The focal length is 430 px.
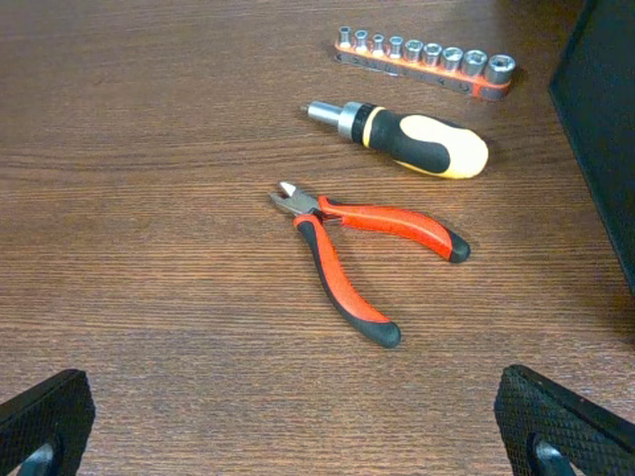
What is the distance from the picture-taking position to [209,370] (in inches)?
7.91

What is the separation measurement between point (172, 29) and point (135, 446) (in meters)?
0.321

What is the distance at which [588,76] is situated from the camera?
241 mm

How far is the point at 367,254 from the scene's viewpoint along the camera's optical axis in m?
0.228

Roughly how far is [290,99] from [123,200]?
13.0 cm

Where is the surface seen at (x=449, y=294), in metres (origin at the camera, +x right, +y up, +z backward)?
(0.064, -0.028, -0.213)

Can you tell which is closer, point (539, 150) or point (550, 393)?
point (550, 393)

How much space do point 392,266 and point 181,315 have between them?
0.111 meters

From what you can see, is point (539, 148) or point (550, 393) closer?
point (550, 393)

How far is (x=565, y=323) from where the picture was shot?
0.201 meters

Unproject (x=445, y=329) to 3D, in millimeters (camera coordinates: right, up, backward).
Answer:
(59, -43, -204)

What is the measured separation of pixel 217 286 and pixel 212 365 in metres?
0.042

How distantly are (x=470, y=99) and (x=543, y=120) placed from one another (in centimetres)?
4.5

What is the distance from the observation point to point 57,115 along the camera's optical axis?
310mm

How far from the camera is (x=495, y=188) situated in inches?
9.63

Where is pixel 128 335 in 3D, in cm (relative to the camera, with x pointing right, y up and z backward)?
(-9.6, -5.0, -21.4)

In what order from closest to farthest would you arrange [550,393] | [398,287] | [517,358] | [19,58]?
[550,393] < [517,358] < [398,287] < [19,58]

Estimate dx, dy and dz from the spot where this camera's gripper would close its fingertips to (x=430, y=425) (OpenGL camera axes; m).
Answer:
(0.053, -0.045, -0.088)

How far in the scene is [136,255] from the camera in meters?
0.239

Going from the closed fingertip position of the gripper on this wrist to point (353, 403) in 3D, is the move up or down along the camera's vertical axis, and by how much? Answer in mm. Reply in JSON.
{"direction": "down", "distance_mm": 39}

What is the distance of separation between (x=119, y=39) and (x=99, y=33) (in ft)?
0.080

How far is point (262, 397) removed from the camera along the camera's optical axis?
193 mm

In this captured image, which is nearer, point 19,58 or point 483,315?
point 483,315

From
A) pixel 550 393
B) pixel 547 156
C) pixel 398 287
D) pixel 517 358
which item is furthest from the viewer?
pixel 547 156

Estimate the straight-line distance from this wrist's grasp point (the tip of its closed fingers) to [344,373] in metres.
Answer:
0.107

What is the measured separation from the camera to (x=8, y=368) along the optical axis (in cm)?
20.8

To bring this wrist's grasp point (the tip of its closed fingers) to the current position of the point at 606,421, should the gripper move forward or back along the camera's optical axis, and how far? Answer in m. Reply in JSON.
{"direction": "back", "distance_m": 0.026}
